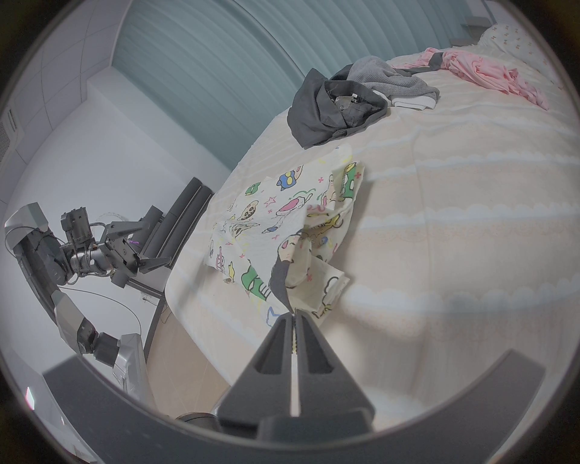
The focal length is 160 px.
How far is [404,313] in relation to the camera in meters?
0.09

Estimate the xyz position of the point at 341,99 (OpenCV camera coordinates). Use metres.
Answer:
(0.109, -0.282, 0.257)

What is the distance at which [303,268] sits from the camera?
4.48 inches

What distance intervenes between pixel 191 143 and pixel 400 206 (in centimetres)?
251.6

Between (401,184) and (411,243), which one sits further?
(401,184)

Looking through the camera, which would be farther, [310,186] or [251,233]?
[310,186]

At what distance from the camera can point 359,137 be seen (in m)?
0.25

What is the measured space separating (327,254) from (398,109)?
1.063 ft

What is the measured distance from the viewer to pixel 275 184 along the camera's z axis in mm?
264

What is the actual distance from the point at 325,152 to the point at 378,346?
320 mm

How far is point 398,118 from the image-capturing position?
0.21 m

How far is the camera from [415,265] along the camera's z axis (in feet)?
0.34

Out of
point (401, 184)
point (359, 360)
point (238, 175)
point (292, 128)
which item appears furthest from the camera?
point (238, 175)

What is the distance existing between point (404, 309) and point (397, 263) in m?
0.04

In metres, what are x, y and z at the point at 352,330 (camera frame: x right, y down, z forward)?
(0.051, 0.079, 0.109)

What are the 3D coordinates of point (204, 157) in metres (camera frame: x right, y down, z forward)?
(-1.225, -1.083, 1.946)

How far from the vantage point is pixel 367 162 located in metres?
0.20

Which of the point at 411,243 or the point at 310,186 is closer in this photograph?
the point at 411,243

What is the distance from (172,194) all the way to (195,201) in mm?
327

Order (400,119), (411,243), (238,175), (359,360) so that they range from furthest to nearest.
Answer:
(238,175), (400,119), (411,243), (359,360)

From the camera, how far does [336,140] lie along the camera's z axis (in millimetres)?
294

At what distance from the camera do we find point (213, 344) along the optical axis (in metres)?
0.19

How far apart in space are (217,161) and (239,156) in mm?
373
